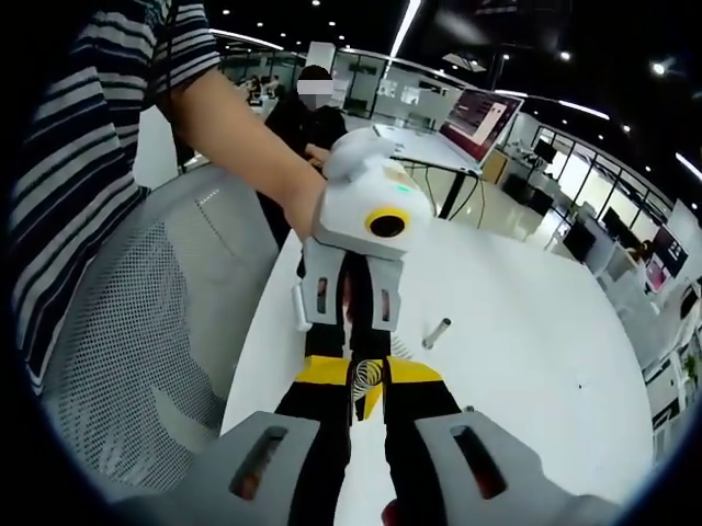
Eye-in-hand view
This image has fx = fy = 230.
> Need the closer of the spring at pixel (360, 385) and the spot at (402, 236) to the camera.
The spring at pixel (360, 385) is closest.
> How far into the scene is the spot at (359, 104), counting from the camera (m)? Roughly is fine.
About 4.62 meters.
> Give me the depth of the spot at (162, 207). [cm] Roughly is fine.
I'd say 17 centimeters.
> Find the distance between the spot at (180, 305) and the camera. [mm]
The camera is 188 millimeters from the spot at (180, 305).
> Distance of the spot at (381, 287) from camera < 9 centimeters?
No.
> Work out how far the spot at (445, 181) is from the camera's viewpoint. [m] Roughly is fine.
Maybe 3.30 meters.
